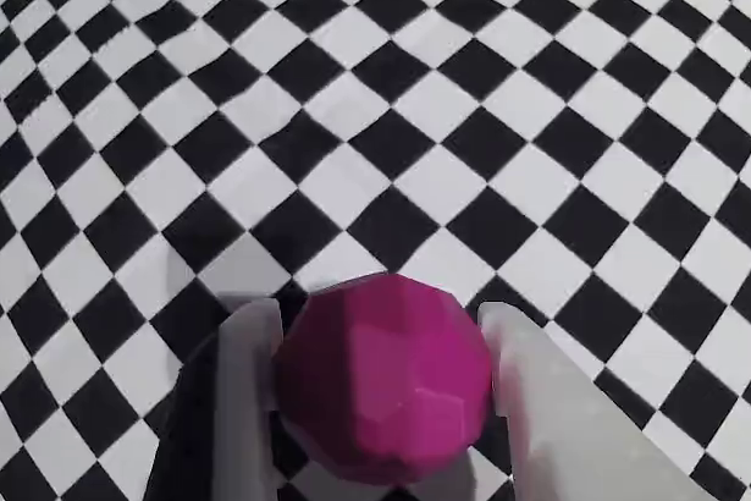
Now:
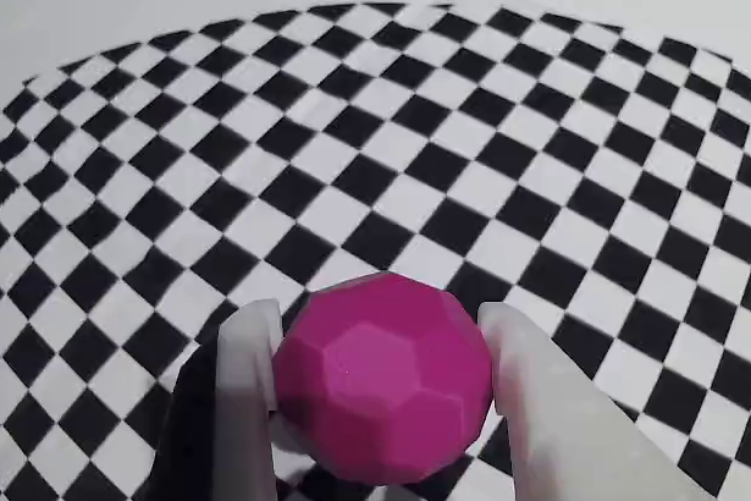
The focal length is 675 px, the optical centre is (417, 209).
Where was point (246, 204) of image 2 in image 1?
[420, 77]
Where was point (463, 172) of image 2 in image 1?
[664, 84]
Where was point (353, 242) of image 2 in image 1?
[546, 140]
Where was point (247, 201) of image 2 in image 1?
[422, 73]
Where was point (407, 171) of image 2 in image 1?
[606, 71]
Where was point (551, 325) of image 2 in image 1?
[744, 271]
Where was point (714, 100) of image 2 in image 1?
out of view
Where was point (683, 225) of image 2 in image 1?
out of view
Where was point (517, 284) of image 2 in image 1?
[715, 218]
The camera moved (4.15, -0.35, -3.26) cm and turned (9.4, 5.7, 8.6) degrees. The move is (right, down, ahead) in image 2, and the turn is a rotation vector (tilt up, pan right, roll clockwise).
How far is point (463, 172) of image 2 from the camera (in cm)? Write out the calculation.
Match in image 1: (664, 84)
Lens distortion: too large to triangulate
Depth ≈ 26.3 cm
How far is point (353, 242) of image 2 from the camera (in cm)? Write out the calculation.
Match in image 1: (546, 140)
Lens distortion: small
Corrected for the turn = (546, 140) rotated by (-9.4, -5.7, -8.6) degrees = (474, 238)
Disparity in x = 474 − 353 = 121 px
Pixels from centre = 474 − 417 = 57 px
Depth = (focal length × move right − pixels from centre × move ahead) ÷ disparity = (675 × 4.15 − 57 × (-3.26)) ÷ 121 = (2801.25 − (-185.82)) ÷ 121 = 2987.07 ÷ 121 = 24.7 cm
